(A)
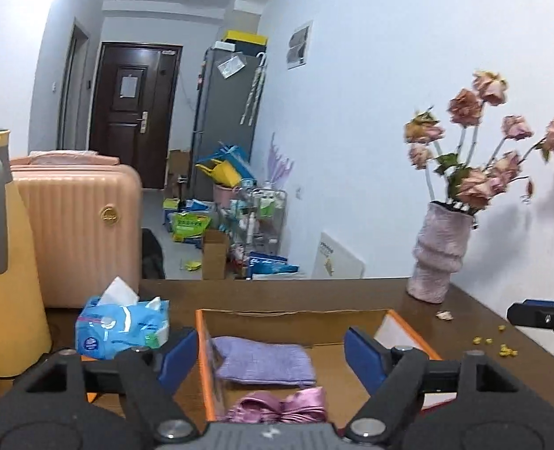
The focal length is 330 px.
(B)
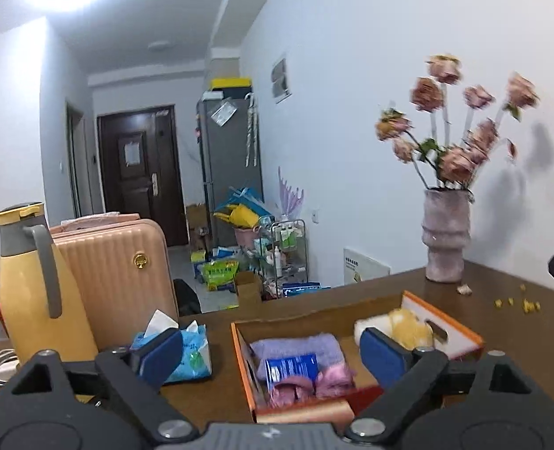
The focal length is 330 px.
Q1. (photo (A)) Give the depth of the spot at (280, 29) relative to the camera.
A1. 2.622 metres

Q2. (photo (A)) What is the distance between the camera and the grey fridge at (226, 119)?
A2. 2.991 metres

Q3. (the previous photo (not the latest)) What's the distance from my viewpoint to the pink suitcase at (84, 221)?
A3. 0.441 metres

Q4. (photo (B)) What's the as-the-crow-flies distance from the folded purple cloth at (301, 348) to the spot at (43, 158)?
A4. 2.786 metres

